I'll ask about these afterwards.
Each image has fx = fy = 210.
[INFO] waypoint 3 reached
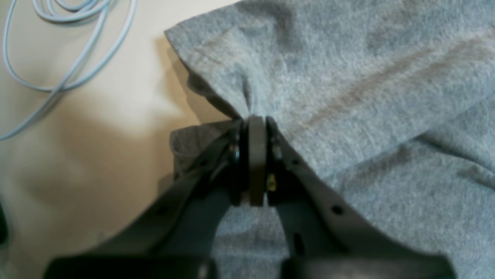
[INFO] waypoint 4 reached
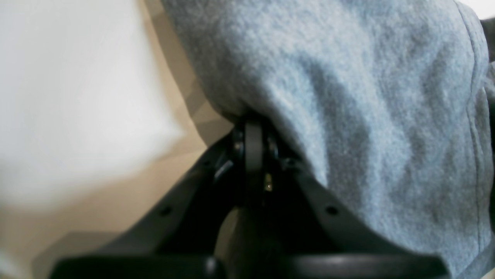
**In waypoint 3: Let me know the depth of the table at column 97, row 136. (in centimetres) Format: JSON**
{"answer_cm": 18.5}

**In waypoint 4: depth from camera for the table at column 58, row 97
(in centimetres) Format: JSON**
{"answer_cm": 9.8}

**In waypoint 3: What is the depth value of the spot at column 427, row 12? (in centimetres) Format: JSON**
{"answer_cm": 13.5}

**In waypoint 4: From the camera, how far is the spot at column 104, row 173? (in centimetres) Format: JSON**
{"answer_cm": 9.7}

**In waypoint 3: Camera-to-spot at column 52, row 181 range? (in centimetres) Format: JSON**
{"answer_cm": 19.5}

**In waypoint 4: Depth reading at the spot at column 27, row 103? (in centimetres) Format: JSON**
{"answer_cm": 9.4}

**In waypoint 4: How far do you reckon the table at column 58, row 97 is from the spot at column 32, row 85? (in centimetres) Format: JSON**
{"answer_cm": 1.3}

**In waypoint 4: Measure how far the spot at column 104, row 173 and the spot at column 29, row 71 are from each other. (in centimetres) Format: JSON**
{"answer_cm": 6.0}

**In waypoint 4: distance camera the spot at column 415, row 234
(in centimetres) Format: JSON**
{"answer_cm": 13.4}

